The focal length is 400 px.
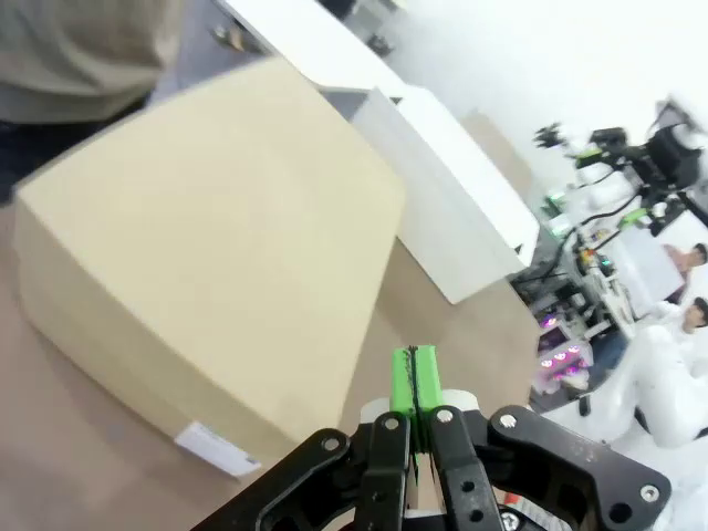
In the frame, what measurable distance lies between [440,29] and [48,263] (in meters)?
2.966

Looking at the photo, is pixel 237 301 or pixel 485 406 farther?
pixel 485 406

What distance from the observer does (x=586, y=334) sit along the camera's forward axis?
2.241m

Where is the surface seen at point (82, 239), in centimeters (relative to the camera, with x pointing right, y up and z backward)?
(-13.7, 1.6, -16.7)

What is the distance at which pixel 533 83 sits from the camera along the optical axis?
7.583 ft

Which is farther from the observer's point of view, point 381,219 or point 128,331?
point 381,219

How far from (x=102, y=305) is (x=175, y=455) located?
0.472ft

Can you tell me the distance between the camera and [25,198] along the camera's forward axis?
149mm

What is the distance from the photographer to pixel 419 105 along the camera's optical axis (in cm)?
71.4

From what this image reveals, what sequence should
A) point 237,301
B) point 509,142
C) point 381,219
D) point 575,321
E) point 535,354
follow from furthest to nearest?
point 509,142 → point 575,321 → point 535,354 → point 381,219 → point 237,301

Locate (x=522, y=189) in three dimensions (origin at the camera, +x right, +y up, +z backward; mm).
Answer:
(918, 458, -2064)

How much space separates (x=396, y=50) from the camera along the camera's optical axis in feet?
8.772

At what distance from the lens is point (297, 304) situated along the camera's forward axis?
9.85 inches

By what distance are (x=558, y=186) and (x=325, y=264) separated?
258.1cm

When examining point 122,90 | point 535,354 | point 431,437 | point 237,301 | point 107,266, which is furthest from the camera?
point 535,354

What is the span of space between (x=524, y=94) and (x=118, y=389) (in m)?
2.801

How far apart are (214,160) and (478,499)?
0.847ft

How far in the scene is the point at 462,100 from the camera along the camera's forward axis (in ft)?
8.508

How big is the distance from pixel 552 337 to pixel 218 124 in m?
2.517

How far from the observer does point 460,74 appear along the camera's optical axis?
8.317 ft

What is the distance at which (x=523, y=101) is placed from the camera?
238.2 cm

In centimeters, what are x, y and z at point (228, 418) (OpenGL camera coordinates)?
(-7.0, -8.0, -20.3)

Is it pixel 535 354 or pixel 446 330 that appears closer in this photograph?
pixel 446 330
